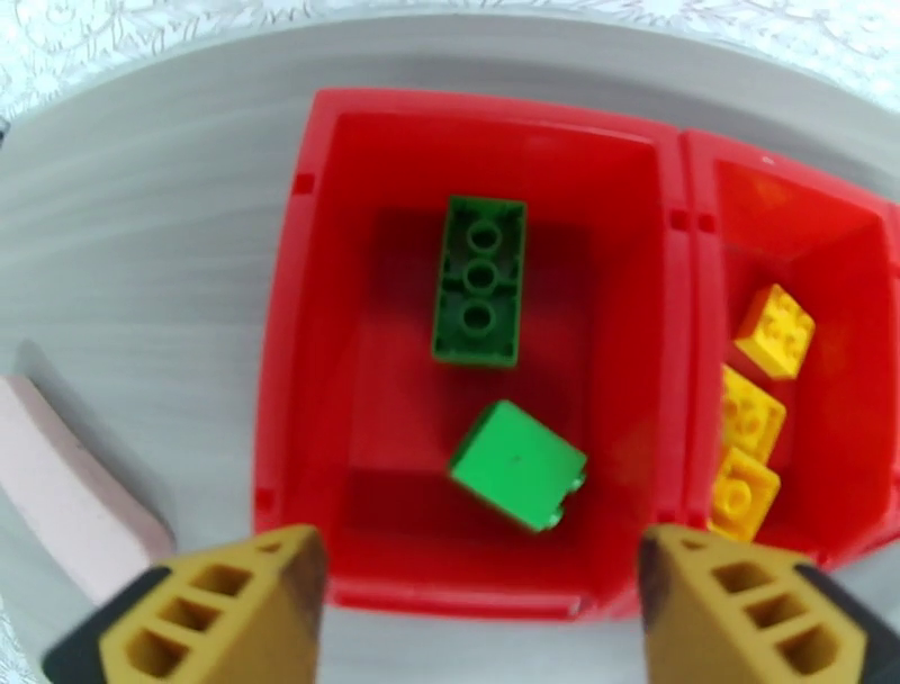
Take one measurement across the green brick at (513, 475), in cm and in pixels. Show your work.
Real size ~ 3.3 cm
Edges: (495, 505), (546, 427)
Size in the image = sqrt((546 - 495)**2 + (505 - 427)**2) = 93 px
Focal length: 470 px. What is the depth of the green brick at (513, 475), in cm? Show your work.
Distance = focal length * real size / size in the image = 470 * 3.3 / 93 = 16.7 cm
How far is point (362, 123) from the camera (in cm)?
13.4
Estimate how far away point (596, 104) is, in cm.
22.0
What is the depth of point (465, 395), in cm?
19.5
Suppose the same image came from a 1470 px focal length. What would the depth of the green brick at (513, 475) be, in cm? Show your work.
Distance = focal length * real size / size in the image = 1470 * 3.3 / 93 = 52.2 cm
